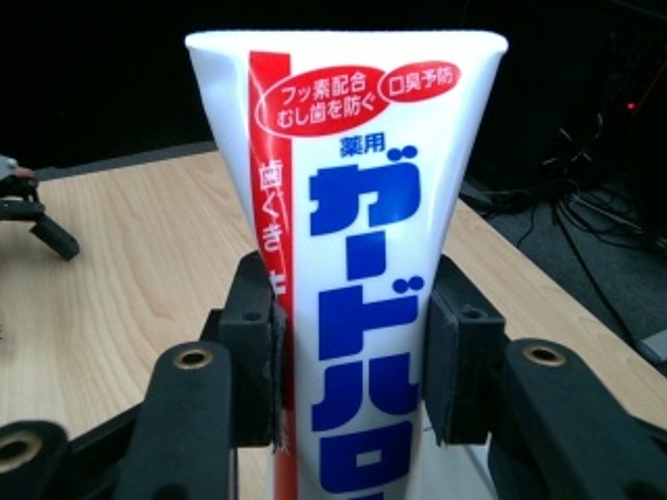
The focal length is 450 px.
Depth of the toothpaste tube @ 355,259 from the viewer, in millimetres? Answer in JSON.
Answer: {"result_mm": 80}
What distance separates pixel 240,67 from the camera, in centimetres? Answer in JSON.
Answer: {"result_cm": 7.0}
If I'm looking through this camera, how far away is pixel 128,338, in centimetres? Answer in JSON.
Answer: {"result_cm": 33.3}
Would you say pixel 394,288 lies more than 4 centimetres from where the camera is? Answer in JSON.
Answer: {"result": true}
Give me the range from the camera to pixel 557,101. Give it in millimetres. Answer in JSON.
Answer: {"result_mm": 1495}
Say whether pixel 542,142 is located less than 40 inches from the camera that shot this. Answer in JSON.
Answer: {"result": false}
